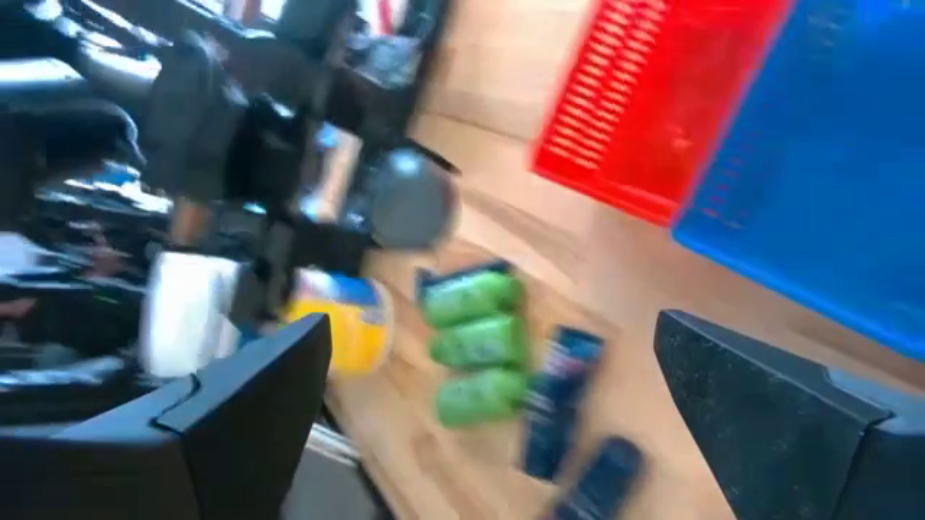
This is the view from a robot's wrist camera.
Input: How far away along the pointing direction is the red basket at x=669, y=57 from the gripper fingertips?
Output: 9.5 inches
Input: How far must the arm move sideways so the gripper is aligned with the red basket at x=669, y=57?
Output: right: 5.0 inches
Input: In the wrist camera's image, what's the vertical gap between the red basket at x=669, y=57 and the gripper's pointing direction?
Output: up: 2.9 inches
